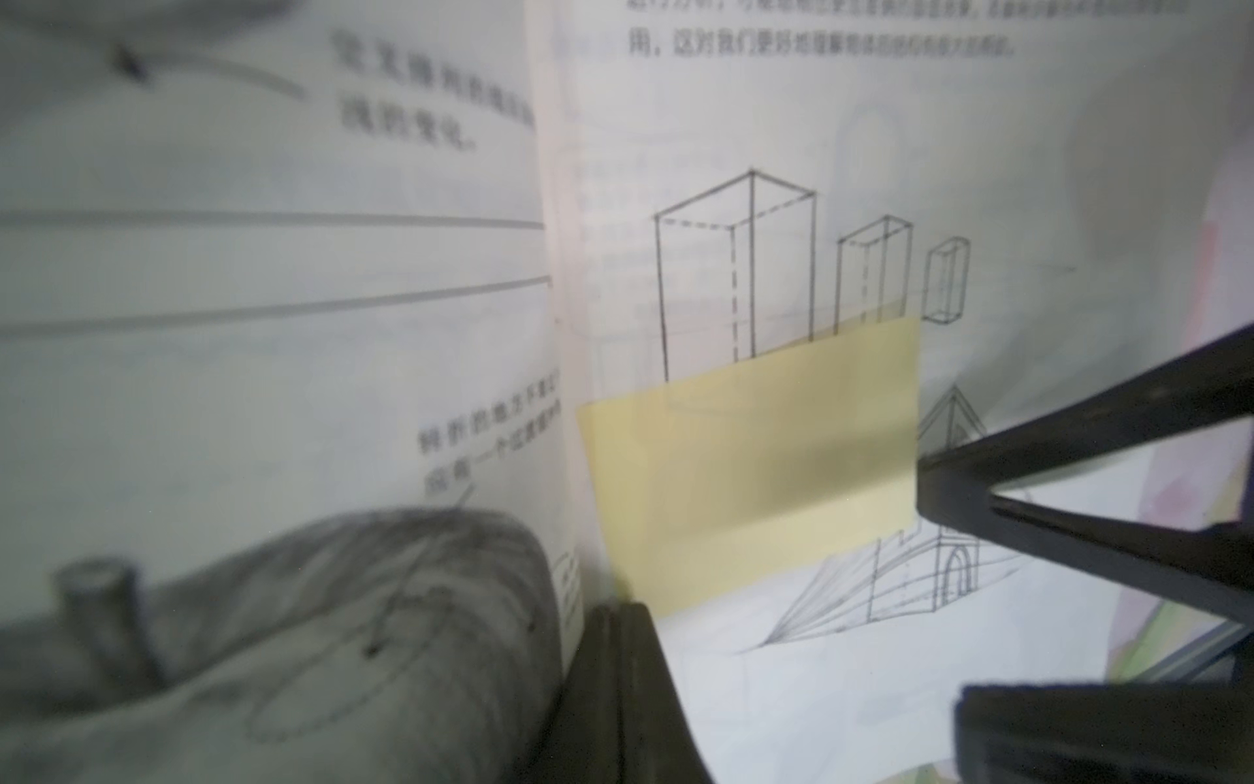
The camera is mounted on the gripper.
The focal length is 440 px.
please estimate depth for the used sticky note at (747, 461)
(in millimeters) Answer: 98 mm
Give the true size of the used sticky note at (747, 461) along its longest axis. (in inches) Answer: 3.2 in
